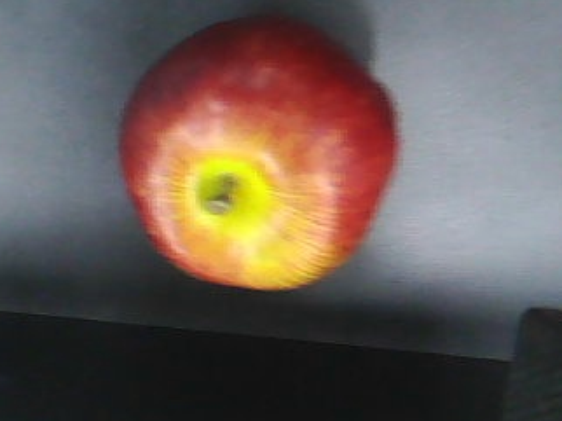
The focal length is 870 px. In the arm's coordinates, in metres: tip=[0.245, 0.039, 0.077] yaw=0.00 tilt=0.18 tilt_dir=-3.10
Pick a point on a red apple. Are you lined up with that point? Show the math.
Red apple: pixel (259, 137)
Going straight down, the gripper lands at: (261, 146)
Offset right in the picture ≈ -0.001 m
Offset up in the picture ≈ 0.002 m
Picture right, in the arm's axes = (cos(yaw), sin(yaw)) = (cos(0.00), sin(0.00)) = (1.000, 0.000)
Picture up, in the arm's axes = (-sin(yaw), cos(yaw)) = (0.000, 1.000)
Move = offset right × picture right + offset up × picture up = -0.001 × (1.000, 0.000) + 0.002 × (0.000, 1.000) = (-0.001, 0.002) m
Target = tip + move = (0.245, 0.039) + (-0.001, 0.002) = (0.244, 0.041) m
Distance to move = √((-0.001)² + 0.002²) = 0.002 m
Lined up (within 0.02 m)? 0.002 < 0.02, so yes
